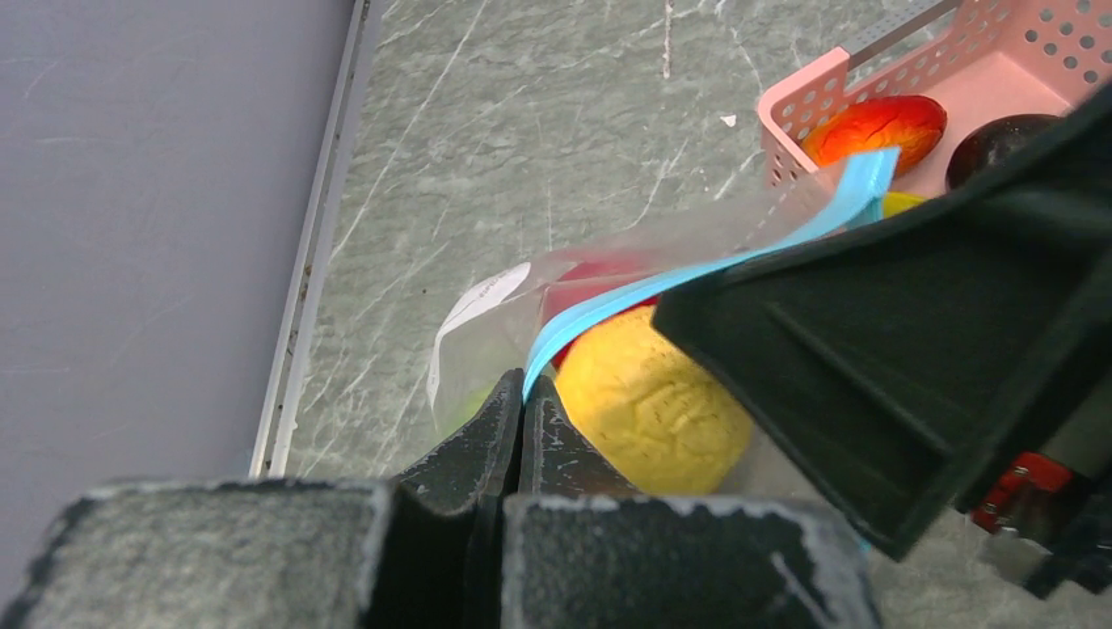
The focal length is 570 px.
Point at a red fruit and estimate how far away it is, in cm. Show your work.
Location: (897, 121)
Opposite edges: (807, 136), (940, 136)
Span in pixels = 940 - 807 = 133 px
Physical span ≈ 7.7 cm
Depth = focal length * physical span / span in pixels = 570 * 7.7 / 133 = 33.0 cm
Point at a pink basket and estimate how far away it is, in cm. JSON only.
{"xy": [1016, 59], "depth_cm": 38.0}
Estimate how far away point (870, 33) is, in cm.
32.5
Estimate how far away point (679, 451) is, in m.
0.179
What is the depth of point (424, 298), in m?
0.431
